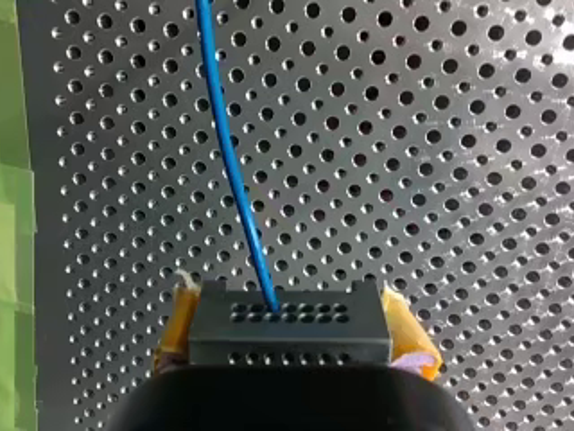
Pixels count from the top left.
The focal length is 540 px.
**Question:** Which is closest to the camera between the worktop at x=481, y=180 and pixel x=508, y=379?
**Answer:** Should be the worktop at x=481, y=180.

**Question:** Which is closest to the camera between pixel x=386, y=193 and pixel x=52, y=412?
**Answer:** Should be pixel x=386, y=193.

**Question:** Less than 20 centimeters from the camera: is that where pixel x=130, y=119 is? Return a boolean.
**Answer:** False

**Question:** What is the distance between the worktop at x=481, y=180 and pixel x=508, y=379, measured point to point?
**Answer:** That's roughly 14.9 centimeters.

